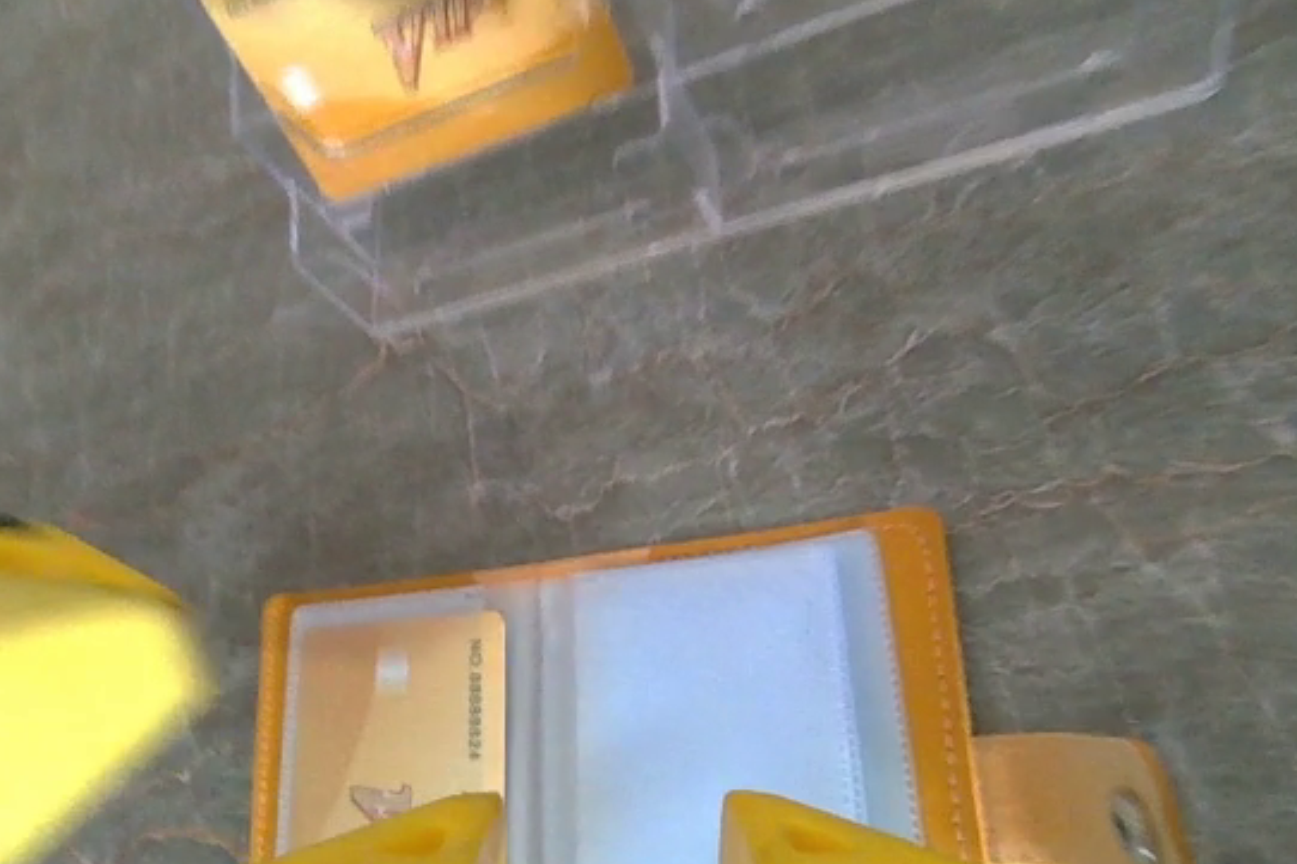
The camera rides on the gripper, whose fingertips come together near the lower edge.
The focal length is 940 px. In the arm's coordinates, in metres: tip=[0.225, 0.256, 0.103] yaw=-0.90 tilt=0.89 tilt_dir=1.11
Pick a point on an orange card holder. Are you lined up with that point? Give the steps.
Orange card holder: pixel (927, 637)
Spot straight below the gripper: (846, 821)
Offset right in the picture ≈ 0.018 m
Offset up in the picture ≈ 0.031 m
Picture right, in the arm's axes = (cos(yaw), sin(yaw)) = (cos(-0.90), sin(-0.90)) = (0.622, -0.783)
Picture up, in the arm's axes = (-sin(yaw), cos(yaw)) = (0.783, 0.622)
Move = offset right × picture right + offset up × picture up = 0.018 × (0.622, -0.783) + 0.031 × (0.783, 0.622) = (0.035, 0.005) m
New position = tip + move = (0.225, 0.256) + (0.035, 0.005) = (0.260, 0.261) m
Length of the move = √(0.035² + 0.005²) = 0.035 m
Lined up (within 0.02 m)? 0.035 ≥ 0.02, so no
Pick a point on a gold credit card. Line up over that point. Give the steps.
Gold credit card: pixel (400, 721)
Spot straight below the gripper: (846, 821)
Offset right in the picture ≈ -0.093 m
Offset up in the picture ≈ 0.021 m
Picture right, in the arm's axes = (cos(yaw), sin(yaw)) = (cos(-0.90), sin(-0.90)) = (0.622, -0.783)
Picture up, in the arm's axes = (-sin(yaw), cos(yaw)) = (0.783, 0.622)
Move = offset right × picture right + offset up × picture up = -0.093 × (0.622, -0.783) + 0.021 × (0.783, 0.622) = (-0.041, 0.086) m
New position = tip + move = (0.225, 0.256) + (-0.041, 0.086) = (0.184, 0.342) m
Length of the move = √((-0.041)² + 0.086²) = 0.095 m
Already lined up (within 0.02 m)? 0.095 ≥ 0.02, so no
